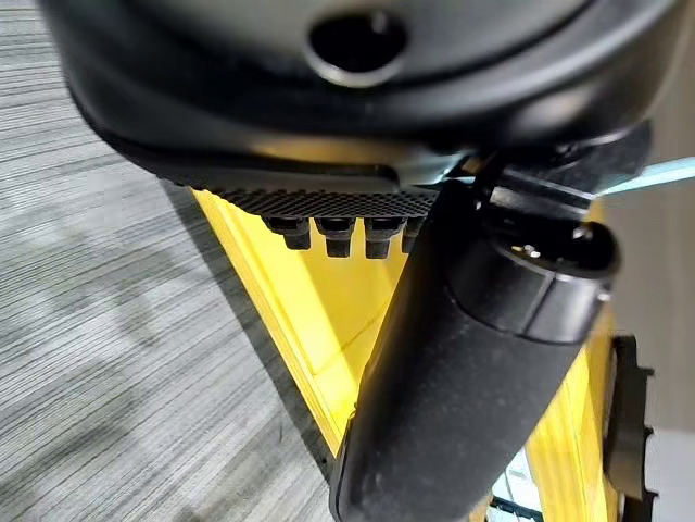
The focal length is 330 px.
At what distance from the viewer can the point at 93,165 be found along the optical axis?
51.8 centimetres

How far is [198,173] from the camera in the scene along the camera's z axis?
65mm

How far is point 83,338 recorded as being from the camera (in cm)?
50.5

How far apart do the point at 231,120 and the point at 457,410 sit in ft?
0.241

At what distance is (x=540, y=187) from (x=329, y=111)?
4.0cm

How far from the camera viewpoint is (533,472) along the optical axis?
1.271 ft

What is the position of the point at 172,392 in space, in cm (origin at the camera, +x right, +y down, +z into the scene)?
(-34.7, 21.2, 59.5)

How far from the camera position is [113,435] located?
530 mm

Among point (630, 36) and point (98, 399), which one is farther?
point (98, 399)

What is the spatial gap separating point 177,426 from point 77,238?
35.8 centimetres

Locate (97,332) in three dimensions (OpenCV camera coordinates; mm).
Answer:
(-420, 91, 518)

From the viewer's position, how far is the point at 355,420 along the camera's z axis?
3.75 inches

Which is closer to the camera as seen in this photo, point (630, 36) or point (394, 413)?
point (630, 36)

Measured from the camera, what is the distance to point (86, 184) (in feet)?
1.675

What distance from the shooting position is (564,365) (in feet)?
0.229

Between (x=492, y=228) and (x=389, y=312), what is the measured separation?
34 mm

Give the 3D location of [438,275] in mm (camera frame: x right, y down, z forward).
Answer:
(16, 0, 70)

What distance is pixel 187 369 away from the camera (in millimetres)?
614

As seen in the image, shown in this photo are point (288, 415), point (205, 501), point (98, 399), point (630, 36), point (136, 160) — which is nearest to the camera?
point (630, 36)

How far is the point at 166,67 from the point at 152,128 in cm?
1.1

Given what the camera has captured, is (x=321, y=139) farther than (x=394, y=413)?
No

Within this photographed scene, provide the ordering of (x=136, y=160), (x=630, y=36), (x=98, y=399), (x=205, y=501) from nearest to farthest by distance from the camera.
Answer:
(x=630, y=36)
(x=136, y=160)
(x=98, y=399)
(x=205, y=501)

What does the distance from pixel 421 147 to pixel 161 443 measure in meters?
0.715
